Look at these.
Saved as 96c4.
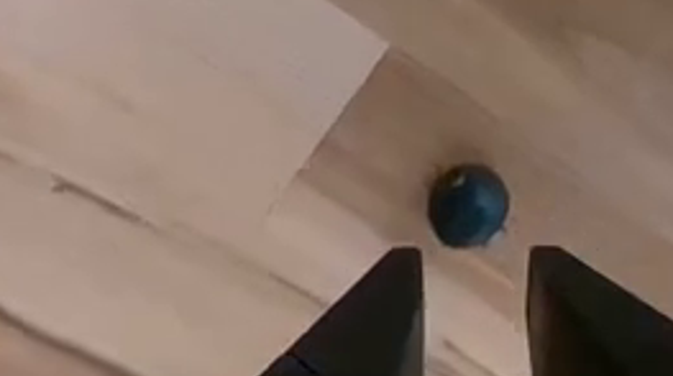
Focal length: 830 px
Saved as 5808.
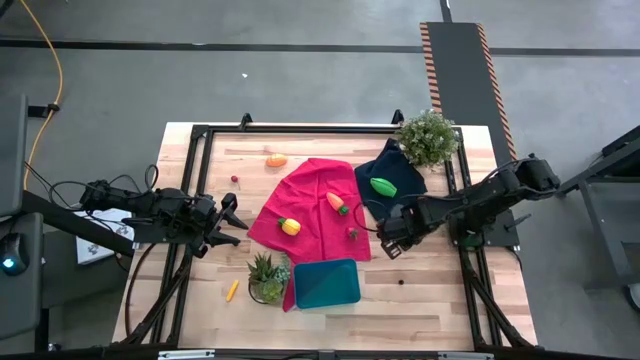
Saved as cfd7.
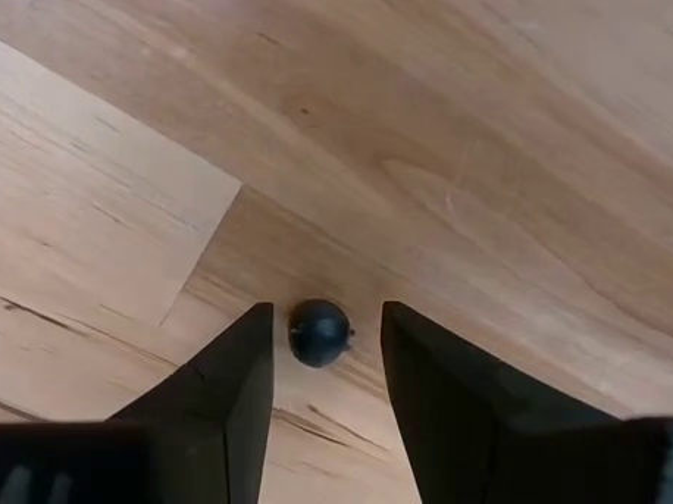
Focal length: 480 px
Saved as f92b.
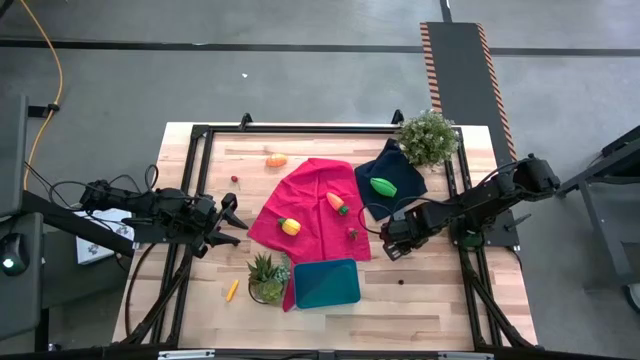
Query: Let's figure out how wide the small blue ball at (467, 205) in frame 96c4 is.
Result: 1.4 cm
